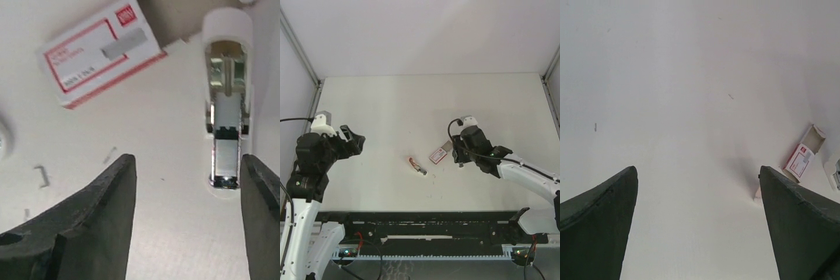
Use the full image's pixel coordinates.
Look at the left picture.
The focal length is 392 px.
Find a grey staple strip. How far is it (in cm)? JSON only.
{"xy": [126, 44], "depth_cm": 21.8}
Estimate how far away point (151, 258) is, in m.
0.240
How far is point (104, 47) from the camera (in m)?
0.219
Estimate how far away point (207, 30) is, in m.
0.162
